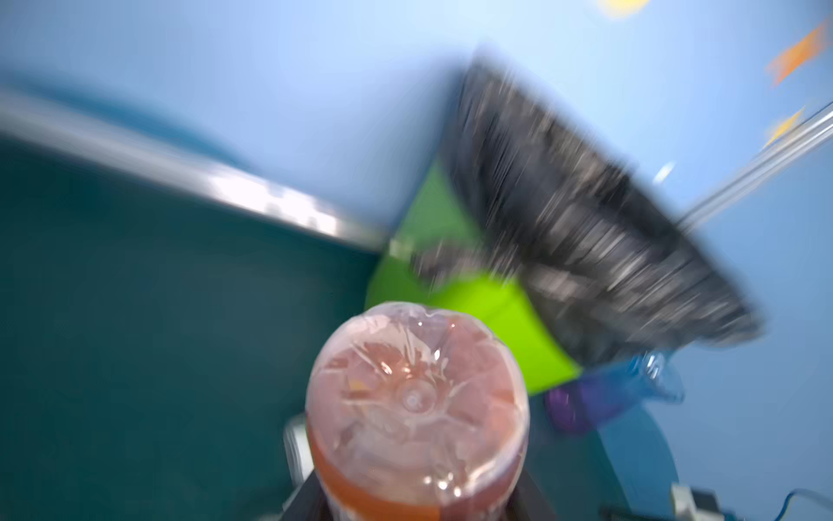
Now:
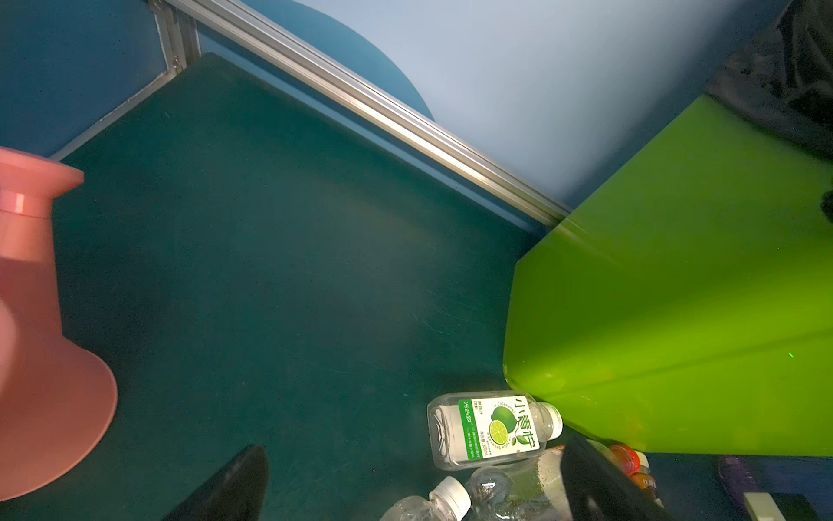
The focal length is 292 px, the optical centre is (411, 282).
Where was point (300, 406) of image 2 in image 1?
[143, 480]
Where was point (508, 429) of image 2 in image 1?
hidden
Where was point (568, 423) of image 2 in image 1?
hidden
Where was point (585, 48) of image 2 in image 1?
[365, 116]
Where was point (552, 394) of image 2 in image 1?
hidden
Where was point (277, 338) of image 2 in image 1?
[109, 425]
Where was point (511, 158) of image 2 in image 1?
[343, 198]
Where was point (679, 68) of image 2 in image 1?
[435, 126]
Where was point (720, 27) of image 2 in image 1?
[447, 100]
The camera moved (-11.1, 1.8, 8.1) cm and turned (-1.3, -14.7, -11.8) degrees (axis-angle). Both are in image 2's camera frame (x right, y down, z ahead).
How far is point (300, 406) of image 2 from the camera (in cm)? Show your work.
Match in image 1: (143, 480)
Lens distortion: small, but non-square pixels can throw off triangulation
Depth by eye ≈ 27.0 cm
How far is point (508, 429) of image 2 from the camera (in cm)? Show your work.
Match in image 1: hidden, so can't triangulate
Depth by eye ≈ 30.4 cm
